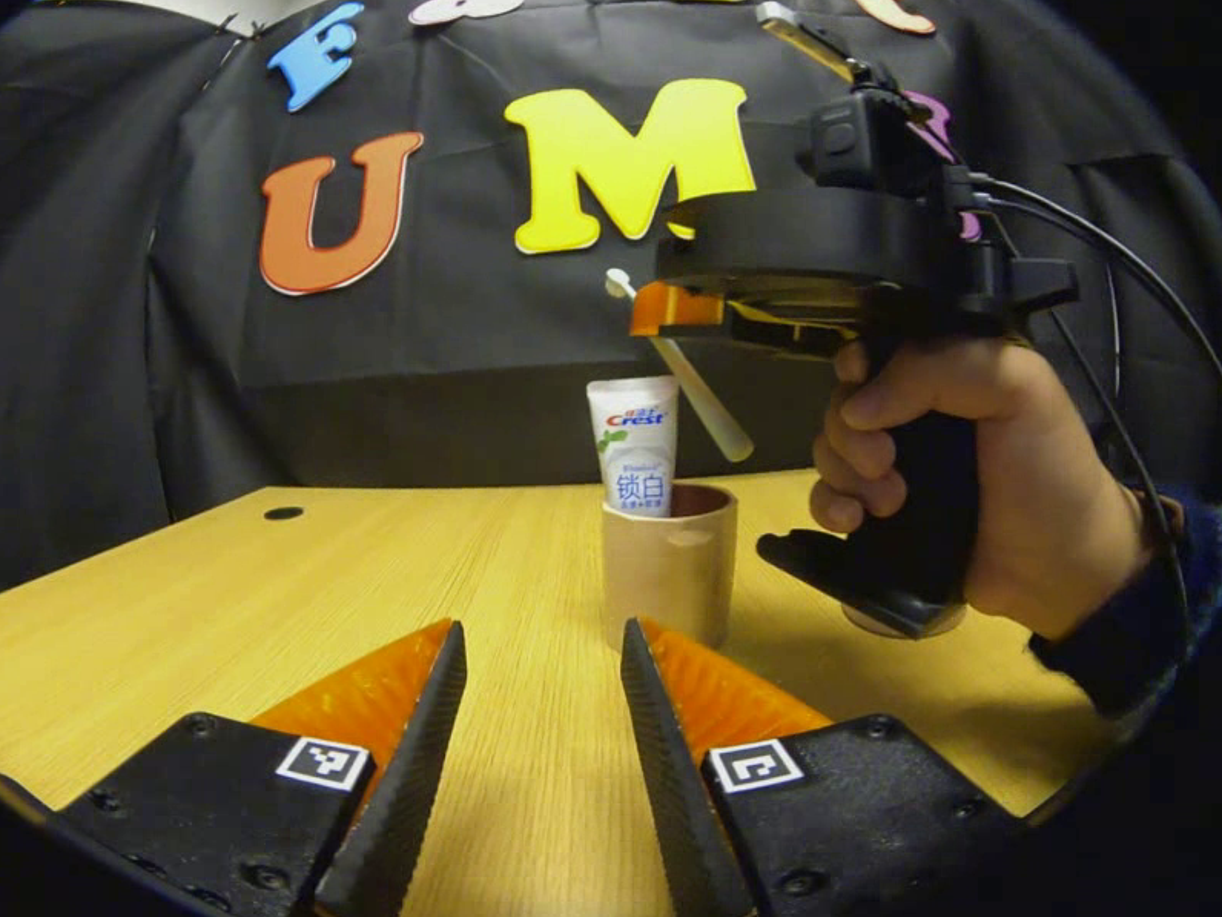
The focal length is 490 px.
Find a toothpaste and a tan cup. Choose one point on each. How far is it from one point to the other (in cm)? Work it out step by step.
Toothpaste: pixel (631, 404), depth ≈ 22.8 cm
Tan cup: pixel (665, 555), depth ≈ 22.4 cm
Gap across the image ≈ 8.3 cm
Depth gap = 22.8 - 22.4 = 0.4 cm
Straight-line distance = sqrt(gap across the image^2 + depth gap^2) = sqrt(8.3^2 + 0.4^2) = 8.3 cm
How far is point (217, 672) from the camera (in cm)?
18.7
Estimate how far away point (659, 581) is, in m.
0.227
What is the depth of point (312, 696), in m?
0.093
